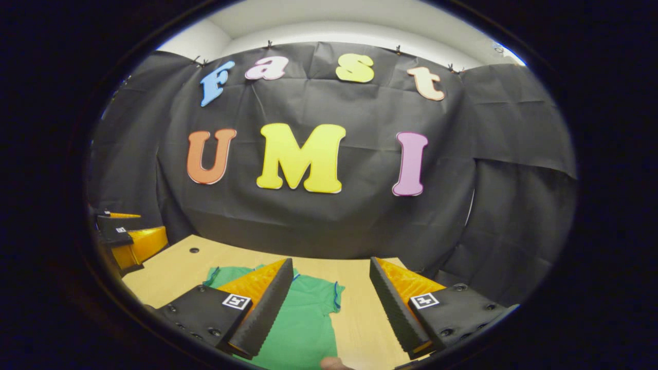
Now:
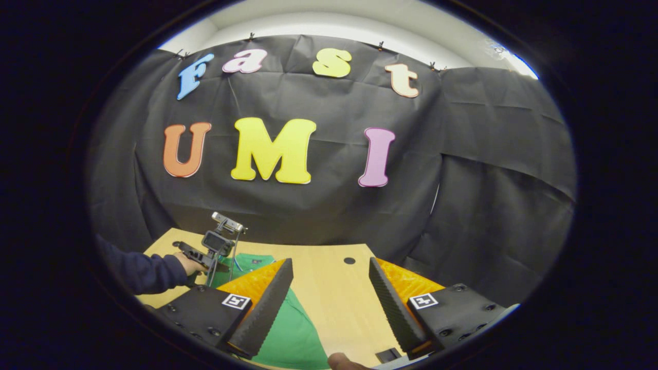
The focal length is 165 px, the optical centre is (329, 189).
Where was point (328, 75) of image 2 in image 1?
[353, 80]
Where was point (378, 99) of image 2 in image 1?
[405, 104]
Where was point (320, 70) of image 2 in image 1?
[343, 75]
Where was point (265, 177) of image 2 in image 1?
[293, 185]
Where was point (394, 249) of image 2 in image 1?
[428, 262]
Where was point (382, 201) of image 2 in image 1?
[417, 211]
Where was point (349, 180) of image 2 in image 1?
[382, 189]
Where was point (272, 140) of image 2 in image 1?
[300, 146]
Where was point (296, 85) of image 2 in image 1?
[321, 90]
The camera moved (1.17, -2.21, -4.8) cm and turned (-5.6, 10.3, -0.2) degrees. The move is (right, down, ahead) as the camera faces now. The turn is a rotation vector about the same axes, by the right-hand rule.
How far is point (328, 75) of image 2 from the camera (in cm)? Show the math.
Same point in image 1: (353, 80)
Lens distortion: too large to triangulate
Depth by eye ≈ 63.4 cm
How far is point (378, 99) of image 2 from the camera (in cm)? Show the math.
Same point in image 1: (405, 104)
Lens distortion: too large to triangulate
Depth by eye ≈ 69.8 cm
